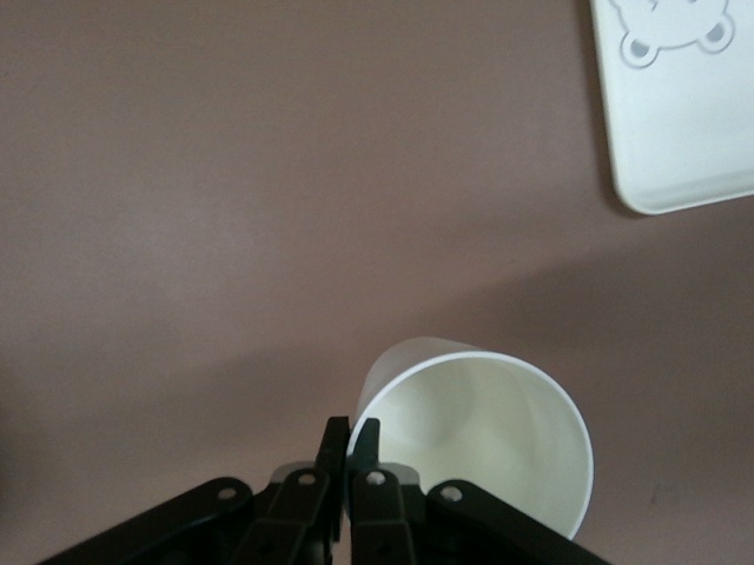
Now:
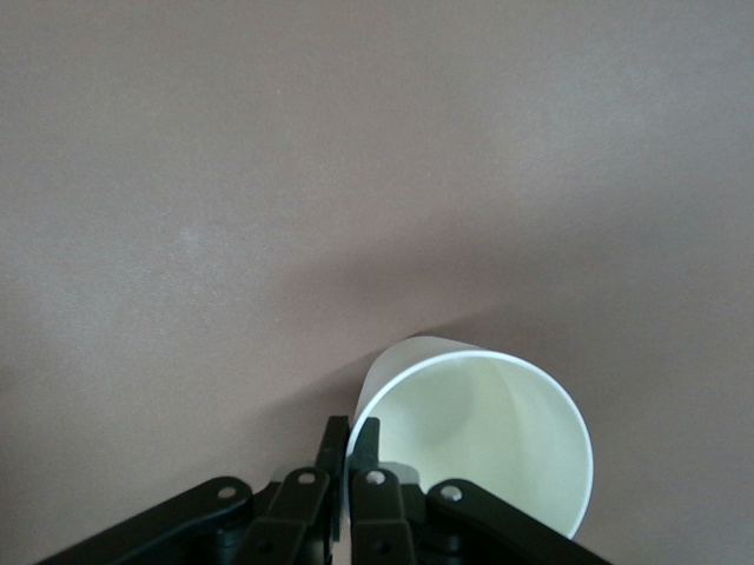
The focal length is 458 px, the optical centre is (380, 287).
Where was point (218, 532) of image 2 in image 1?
on the gripper
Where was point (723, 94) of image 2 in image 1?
[448, 294]
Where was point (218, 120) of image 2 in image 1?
[127, 284]
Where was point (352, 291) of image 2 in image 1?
[199, 389]
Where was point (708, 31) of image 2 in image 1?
[442, 254]
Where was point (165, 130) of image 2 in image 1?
[96, 287]
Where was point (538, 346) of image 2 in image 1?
[310, 433]
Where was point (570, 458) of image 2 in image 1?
moved
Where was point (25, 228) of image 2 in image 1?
[13, 335]
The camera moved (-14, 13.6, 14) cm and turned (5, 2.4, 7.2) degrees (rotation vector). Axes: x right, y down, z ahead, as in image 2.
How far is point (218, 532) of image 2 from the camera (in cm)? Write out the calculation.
Match in image 1: it moves with the camera, so can't triangulate
Estimated depth ~ 10.6 cm
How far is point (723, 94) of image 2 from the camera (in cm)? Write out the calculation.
Match in image 1: (448, 294)
Lens distortion: small
Without the rotation = (448, 294) rotated by (-5, -2.4, -7.2) degrees = (432, 326)
Disparity in x = 432 - 723 = -291 px
Pixels from centre = 432 - 380 = 52 px
Depth = (focal length * move right - pixels from centre * move ahead) / disparity = (458 * (-14) - 52 * 14) / (-291) = (-6412 - 728) / (-291) = -7140 / (-291) = 24.5 cm
